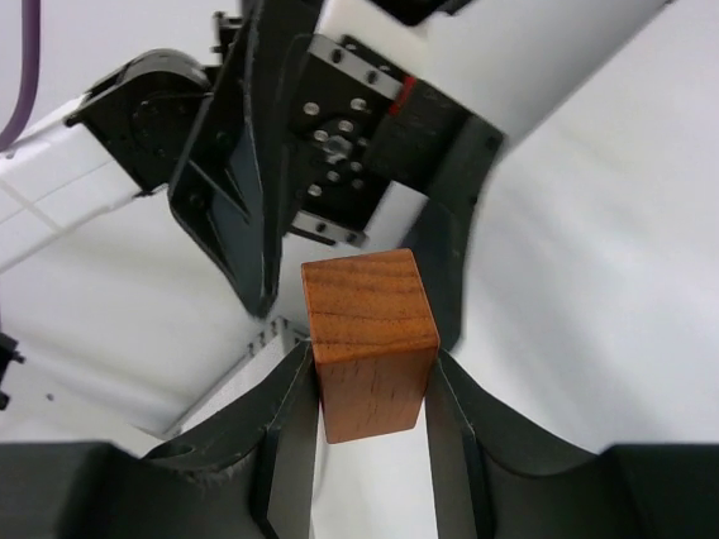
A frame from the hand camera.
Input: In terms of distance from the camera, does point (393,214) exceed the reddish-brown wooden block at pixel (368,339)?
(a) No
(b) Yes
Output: b
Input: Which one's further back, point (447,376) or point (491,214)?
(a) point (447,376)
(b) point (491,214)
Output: b
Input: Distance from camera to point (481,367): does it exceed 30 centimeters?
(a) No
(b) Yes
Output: b
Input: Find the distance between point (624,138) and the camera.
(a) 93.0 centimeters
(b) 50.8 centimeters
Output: b
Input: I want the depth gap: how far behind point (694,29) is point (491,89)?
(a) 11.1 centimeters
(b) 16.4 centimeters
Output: b
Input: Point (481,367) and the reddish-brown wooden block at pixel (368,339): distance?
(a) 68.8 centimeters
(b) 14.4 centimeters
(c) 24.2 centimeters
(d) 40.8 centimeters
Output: d
